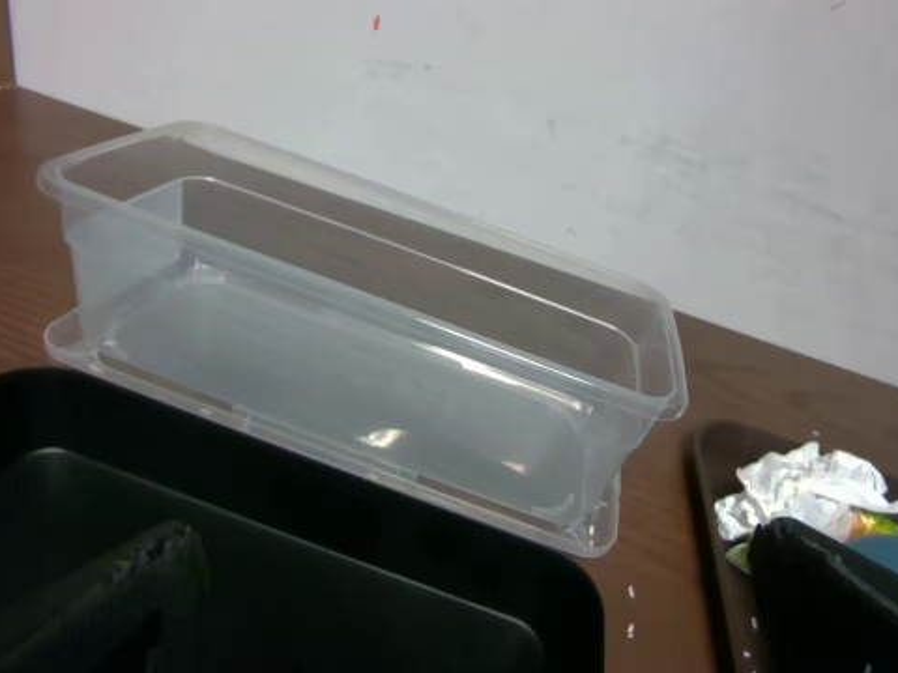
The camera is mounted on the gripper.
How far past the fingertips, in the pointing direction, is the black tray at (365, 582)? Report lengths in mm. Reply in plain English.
The approach depth from the fingertips to the black tray at (365, 582) is about 123mm.
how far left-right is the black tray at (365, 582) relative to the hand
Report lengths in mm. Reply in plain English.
The left/right gap between the gripper fingers and the black tray at (365, 582) measures 48mm left.
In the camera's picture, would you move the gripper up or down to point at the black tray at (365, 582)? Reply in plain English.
To be aimed dead at the black tray at (365, 582), I should move in my camera view down.
